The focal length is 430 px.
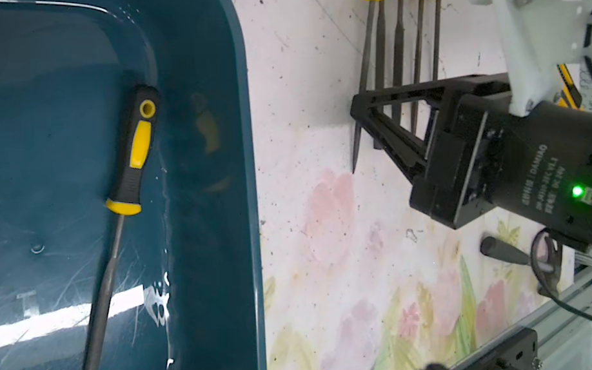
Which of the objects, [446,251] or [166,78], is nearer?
[166,78]

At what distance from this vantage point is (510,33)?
0.24 m

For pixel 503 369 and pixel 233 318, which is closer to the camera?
pixel 233 318

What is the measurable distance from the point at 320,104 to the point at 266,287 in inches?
4.89

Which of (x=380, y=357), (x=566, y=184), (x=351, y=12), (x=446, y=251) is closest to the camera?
(x=566, y=184)

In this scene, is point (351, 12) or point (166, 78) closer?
point (166, 78)

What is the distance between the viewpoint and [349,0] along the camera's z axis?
32.3 cm

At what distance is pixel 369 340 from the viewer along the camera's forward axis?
38.2 cm

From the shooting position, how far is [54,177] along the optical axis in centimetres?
19.0

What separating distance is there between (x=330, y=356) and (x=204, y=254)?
16.9cm

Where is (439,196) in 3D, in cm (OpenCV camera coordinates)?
(7.1, 0.4, 24.8)

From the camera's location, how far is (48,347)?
0.20 meters

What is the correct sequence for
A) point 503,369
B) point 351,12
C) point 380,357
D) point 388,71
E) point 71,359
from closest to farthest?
point 71,359 < point 351,12 < point 388,71 < point 380,357 < point 503,369

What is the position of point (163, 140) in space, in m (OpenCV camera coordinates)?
(-0.072, -0.023, 0.224)

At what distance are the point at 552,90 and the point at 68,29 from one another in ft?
0.81

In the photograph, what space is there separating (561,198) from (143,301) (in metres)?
0.21

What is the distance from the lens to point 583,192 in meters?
0.23

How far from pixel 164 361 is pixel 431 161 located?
179mm

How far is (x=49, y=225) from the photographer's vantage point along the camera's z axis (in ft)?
0.63

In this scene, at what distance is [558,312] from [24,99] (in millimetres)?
671

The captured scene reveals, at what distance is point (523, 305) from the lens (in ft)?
1.88

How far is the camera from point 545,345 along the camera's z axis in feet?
2.05

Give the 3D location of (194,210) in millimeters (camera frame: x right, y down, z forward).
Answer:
(-54, 12, 221)
